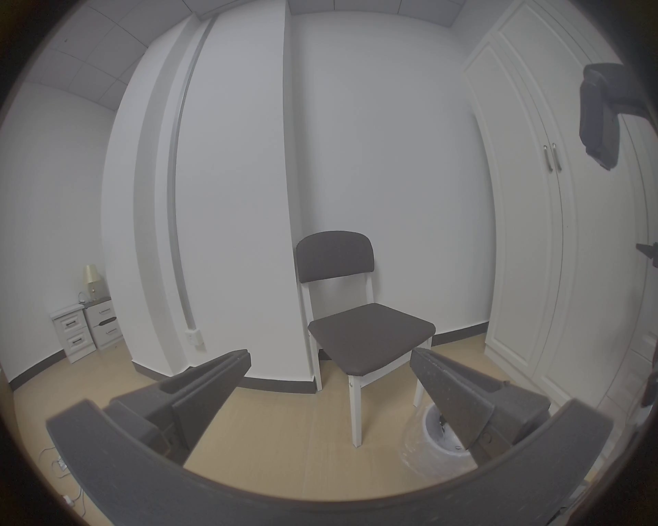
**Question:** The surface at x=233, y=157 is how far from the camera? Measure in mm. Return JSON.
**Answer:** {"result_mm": 653}

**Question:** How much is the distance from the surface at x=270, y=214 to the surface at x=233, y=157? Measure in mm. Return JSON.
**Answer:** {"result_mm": 332}

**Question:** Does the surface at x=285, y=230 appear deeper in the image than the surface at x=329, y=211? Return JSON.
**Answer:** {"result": false}

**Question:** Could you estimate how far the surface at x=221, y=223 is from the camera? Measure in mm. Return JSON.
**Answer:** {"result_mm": 699}

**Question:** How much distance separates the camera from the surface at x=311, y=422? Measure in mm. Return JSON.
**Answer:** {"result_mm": 616}

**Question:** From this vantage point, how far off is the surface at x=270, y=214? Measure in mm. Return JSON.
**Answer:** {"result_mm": 684}

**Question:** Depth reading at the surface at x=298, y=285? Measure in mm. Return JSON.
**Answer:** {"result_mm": 732}

